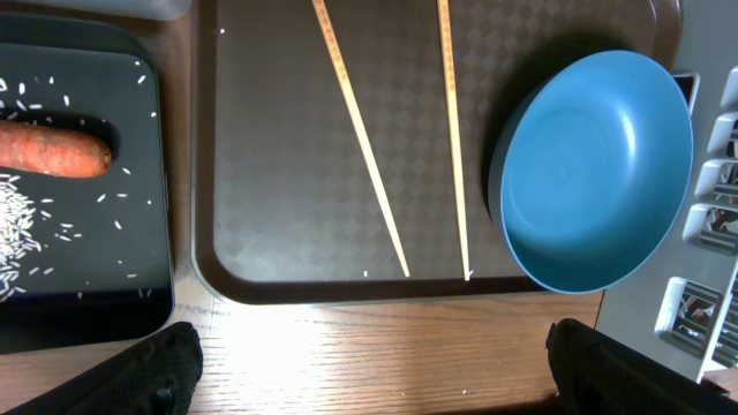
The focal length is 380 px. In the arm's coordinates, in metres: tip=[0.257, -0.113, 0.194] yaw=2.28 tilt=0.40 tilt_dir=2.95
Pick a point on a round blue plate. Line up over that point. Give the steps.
Round blue plate: at (597, 167)
Going straight down, the gripper lands at: (286, 198)
Error right in the image ≈ 0.294 m
Error up in the image ≈ 0.018 m
Image right, in the arm's axes = (cos(yaw), sin(yaw)) = (cos(2.28), sin(2.28)) = (-0.651, 0.759)
Image up, in the arm's axes = (-sin(yaw), cos(yaw)) = (-0.759, -0.651)
Move = error right × image right + error up × image up = 0.294 × (-0.651, 0.759) + 0.018 × (-0.759, -0.651) = (-0.205, 0.211) m
New position = tip + move = (0.257, -0.113) + (-0.205, 0.211) = (0.052, 0.098) m
Distance to move = √((-0.205)² + 0.211²) = 0.294 m
Lined up before the move (within 0.02 m)? 0.294 ≥ 0.02, so no
